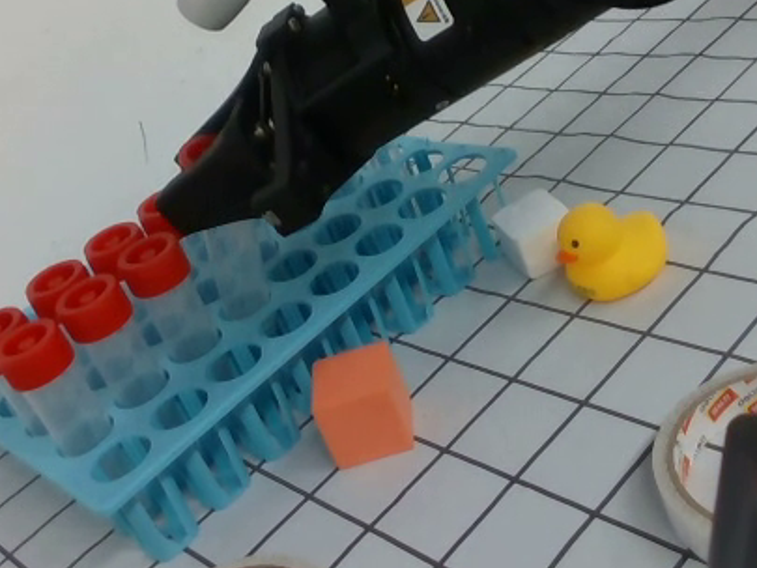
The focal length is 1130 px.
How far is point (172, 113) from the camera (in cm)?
72.6
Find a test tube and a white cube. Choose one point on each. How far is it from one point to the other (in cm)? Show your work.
Test tube: pixel (36, 359), depth ≈ 45.9 cm
White cube: pixel (526, 223), depth ≈ 55.8 cm
Gap in the image plane ≈ 21.7 cm
Depth gap = 55.8 - 45.9 = 9.9 cm
Distance = √(gap in the image plane² + depth gap²) = √(21.7² + 9.9²) = 23.9 cm
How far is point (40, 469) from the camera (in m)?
0.49
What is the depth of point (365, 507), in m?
0.47
